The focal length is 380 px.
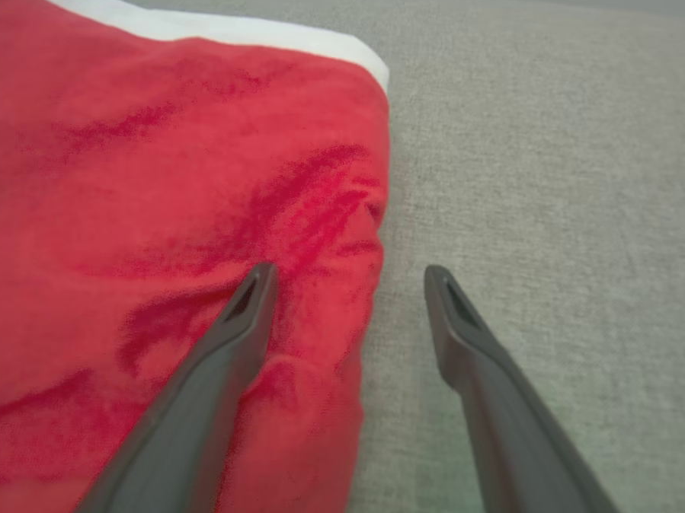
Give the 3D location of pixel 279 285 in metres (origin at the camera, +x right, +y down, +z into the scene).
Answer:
(-0.017, 0.008, 0.103)

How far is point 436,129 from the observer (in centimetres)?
15.7

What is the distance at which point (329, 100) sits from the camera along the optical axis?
0.12 metres

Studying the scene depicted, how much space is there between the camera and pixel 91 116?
0.10m

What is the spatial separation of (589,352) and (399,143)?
0.331 ft

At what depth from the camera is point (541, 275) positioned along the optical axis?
0.390ft

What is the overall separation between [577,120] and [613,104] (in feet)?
0.09

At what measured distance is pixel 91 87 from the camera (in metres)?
0.11

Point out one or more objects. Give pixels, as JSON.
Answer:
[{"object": "red cloth", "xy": [96, 174]}]

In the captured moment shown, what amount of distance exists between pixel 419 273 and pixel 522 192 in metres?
0.06

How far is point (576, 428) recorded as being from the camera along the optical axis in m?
0.10

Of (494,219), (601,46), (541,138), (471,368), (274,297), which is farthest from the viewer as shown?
(601,46)

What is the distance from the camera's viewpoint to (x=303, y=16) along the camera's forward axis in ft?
0.73

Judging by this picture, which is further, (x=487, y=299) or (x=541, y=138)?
(x=541, y=138)

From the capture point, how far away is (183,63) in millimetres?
111

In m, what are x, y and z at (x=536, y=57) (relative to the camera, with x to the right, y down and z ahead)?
(0.103, -0.106, 0.191)

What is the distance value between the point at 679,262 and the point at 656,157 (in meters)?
0.05

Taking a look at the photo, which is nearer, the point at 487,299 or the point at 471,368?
the point at 471,368
